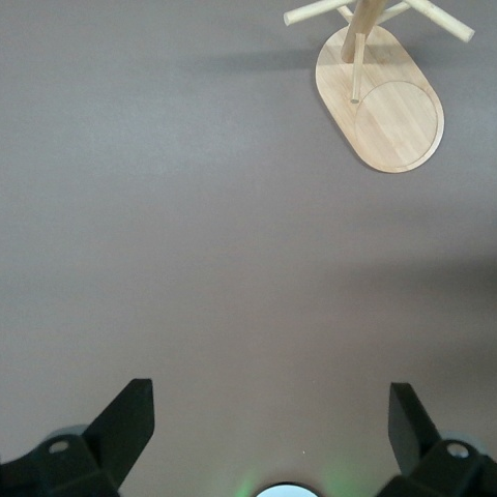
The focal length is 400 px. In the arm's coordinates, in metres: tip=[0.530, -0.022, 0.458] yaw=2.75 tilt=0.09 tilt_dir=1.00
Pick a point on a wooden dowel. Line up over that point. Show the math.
Wooden dowel: at (299, 16)
Going straight down, the gripper lands at: (295, 241)
Gap right in the picture ≈ 0.014 m
Gap up in the picture ≈ 0.223 m
Picture right, in the arm's axes = (cos(yaw), sin(yaw)) = (cos(2.75), sin(2.75)) = (-0.924, 0.382)
Picture up, in the arm's axes = (-sin(yaw), cos(yaw)) = (-0.382, -0.924)
Move = gap right × picture right + gap up × picture up = 0.014 × (-0.924, 0.382) + 0.223 × (-0.382, -0.924) = (-0.098, -0.201) m
Goal = tip + move = (0.530, -0.022) + (-0.098, -0.201) = (0.432, -0.223) m
Length of the move = √((-0.098)² + (-0.201)²) = 0.224 m
Lined up already (within 0.02 m)? 0.224 ≥ 0.02, so no
